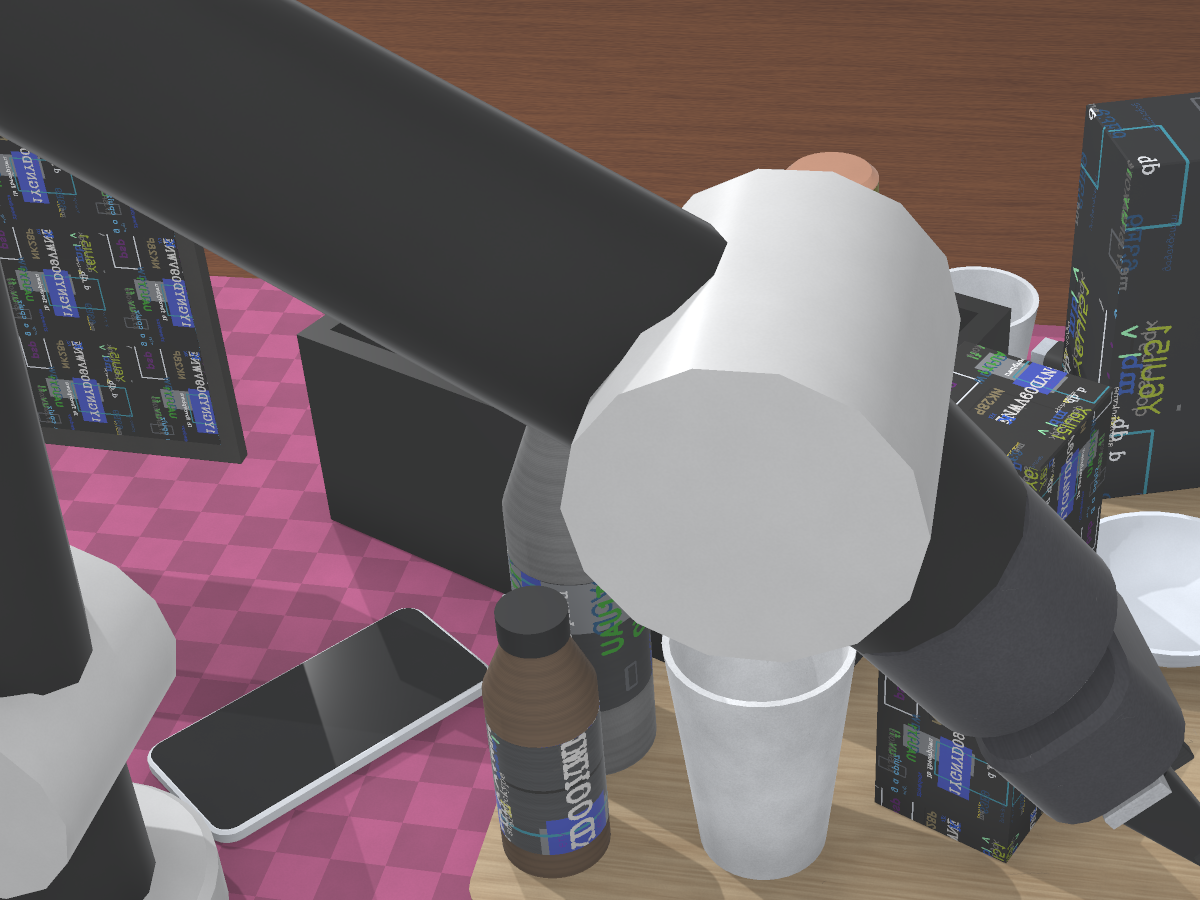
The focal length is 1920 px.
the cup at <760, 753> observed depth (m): 0.77
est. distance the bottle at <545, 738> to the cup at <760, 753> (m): 0.09
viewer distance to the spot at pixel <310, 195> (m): 0.50
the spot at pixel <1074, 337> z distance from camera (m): 1.02
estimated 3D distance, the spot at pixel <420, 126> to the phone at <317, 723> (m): 0.47
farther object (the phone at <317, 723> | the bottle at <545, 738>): phone
